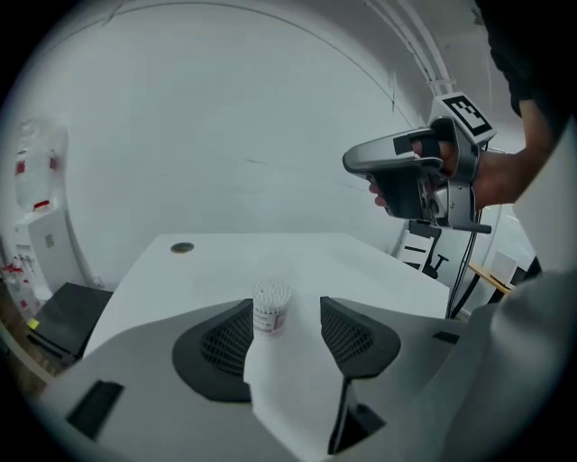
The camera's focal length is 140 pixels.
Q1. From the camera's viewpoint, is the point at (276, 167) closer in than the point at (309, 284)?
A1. Nope

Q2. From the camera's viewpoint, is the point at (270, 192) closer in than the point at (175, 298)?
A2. Nope

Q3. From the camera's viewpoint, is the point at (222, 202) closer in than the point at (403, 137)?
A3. Nope

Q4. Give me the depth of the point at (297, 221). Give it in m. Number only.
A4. 0.847

